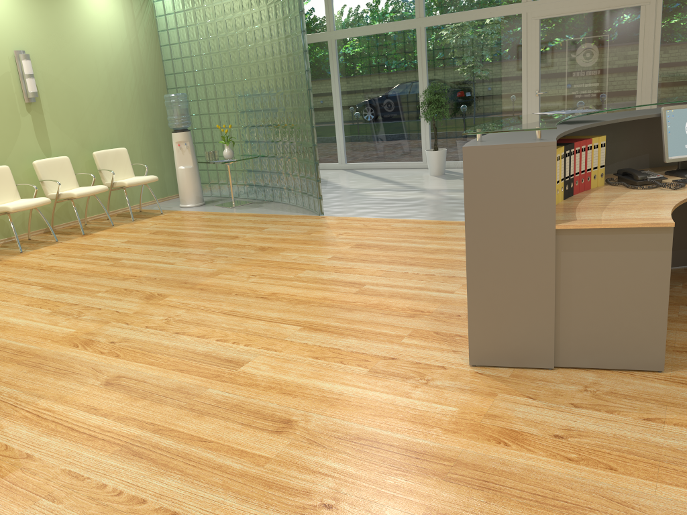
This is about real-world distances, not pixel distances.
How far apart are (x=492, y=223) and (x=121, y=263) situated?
3926 millimetres

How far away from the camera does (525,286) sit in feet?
9.02

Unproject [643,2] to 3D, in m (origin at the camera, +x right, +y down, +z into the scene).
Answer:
(3.89, -3.31, 7.72)

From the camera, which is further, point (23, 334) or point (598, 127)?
point (23, 334)

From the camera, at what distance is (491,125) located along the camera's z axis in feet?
9.47

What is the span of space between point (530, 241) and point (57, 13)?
6.93 m

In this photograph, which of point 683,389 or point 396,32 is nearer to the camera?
point 683,389

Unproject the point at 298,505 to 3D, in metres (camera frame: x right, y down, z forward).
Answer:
(-0.15, 0.86, 2.05)

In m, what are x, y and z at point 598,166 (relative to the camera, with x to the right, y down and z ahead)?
(1.44, -0.51, 3.36)

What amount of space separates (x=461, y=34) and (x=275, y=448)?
8093mm

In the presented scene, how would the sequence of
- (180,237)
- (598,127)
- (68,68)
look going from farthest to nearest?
(68,68) → (180,237) → (598,127)

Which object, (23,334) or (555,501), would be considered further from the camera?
(23,334)

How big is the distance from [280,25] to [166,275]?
350 cm

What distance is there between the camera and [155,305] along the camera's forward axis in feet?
14.0

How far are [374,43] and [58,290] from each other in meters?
6.82

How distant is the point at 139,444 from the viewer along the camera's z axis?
252cm

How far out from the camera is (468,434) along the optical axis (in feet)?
7.81

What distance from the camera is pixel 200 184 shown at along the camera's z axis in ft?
27.0

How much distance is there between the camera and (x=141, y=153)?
8.47 m

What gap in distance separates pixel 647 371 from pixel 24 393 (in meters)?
3.07

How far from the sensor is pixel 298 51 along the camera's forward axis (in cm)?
653

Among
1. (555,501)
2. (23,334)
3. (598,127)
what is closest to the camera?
(555,501)

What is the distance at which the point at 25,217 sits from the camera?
23.2ft
